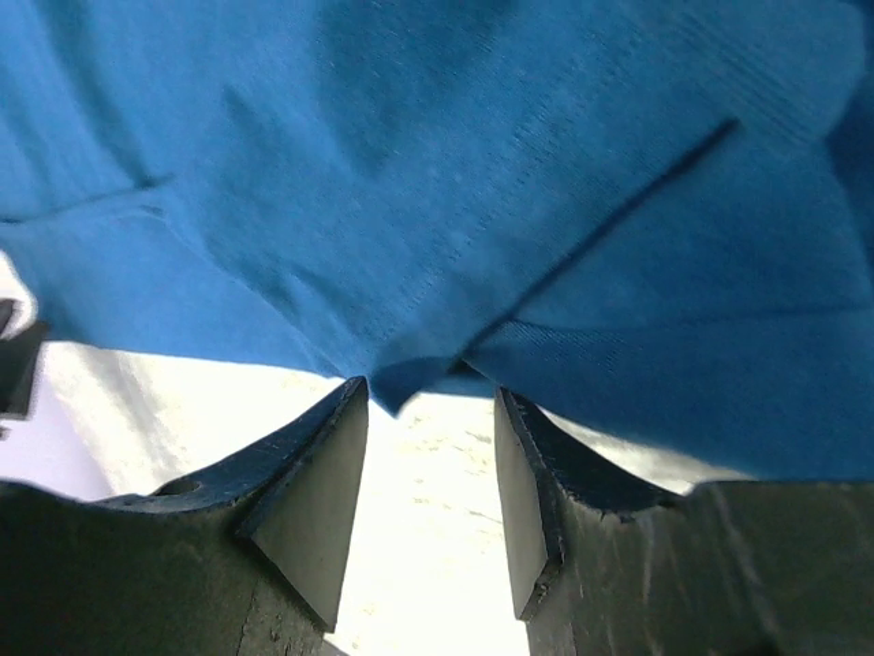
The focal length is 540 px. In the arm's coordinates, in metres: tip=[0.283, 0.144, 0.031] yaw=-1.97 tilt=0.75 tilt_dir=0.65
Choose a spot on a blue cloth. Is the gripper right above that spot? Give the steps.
Blue cloth: at (598, 204)
Where the gripper would land: (440, 383)
Error right in the picture: about 0.037 m
Error up in the picture: about 0.058 m
Picture right, in the arm's axes = (cos(yaw), sin(yaw)) = (cos(-1.97), sin(-1.97)) = (-0.389, -0.921)
Picture up, in the arm's axes = (-sin(yaw), cos(yaw)) = (0.921, -0.389)
Move = error right * picture right + error up * picture up = 0.037 * (-0.389, -0.921) + 0.058 * (0.921, -0.389) = (0.039, -0.057) m
Goal = tip + move = (0.283, 0.144) + (0.039, -0.057) = (0.322, 0.087) m
Length of the move = sqrt(0.039^2 + (-0.057)^2) = 0.069 m
Lined up (within 0.02 m)? 0.069 >= 0.02, so no
